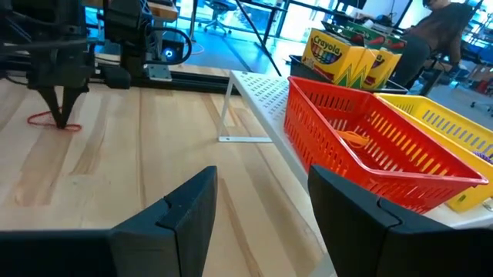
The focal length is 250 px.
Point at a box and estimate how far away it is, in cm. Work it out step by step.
Location: (333, 55)
Endpoints: (306, 45), (356, 67)
Span in the image = √((356 - 306)² + (67 - 45)²) = 55 px
Actual span ≈ 7.2 cm
Distance = focal length × actual span / span in the image = 250 × 7.2 / 55 = 32.7 cm
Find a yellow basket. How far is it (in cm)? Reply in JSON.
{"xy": [461, 135], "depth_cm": 30.5}
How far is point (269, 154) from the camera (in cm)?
48.1
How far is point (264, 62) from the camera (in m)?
3.493
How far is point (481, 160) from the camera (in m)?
0.253
